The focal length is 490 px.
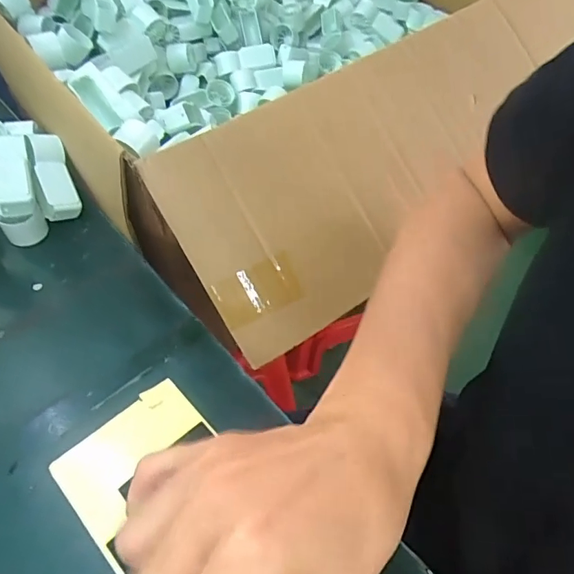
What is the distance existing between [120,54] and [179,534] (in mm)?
684

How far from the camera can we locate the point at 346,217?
471mm

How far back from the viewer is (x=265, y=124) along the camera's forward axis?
450mm

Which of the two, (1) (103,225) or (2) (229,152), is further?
(1) (103,225)

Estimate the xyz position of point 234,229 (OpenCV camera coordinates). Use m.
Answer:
(-0.046, -0.051, 0.431)

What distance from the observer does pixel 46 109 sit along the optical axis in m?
0.521

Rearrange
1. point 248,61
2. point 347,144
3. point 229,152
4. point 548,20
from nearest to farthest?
point 229,152, point 347,144, point 548,20, point 248,61

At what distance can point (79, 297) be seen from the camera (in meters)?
0.458

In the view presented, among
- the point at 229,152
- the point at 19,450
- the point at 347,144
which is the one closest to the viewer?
the point at 19,450

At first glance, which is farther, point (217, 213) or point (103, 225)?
point (103, 225)

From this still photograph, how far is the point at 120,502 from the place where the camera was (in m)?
0.346

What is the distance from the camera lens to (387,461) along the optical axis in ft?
0.726

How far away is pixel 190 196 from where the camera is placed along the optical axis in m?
0.419

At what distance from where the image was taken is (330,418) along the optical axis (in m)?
0.239

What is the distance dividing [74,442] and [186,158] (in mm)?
246

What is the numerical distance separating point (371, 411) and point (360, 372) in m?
0.028

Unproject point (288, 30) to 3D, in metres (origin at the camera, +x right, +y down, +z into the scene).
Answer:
(0.002, -0.457, 0.871)

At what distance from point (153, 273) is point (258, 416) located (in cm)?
17.5

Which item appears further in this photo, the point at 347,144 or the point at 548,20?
the point at 548,20

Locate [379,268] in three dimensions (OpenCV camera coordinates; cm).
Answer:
(8.8, -1.7, 46.4)

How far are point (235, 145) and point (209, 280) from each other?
123mm

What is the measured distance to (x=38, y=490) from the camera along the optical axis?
353mm

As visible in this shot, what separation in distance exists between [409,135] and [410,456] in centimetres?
37.0
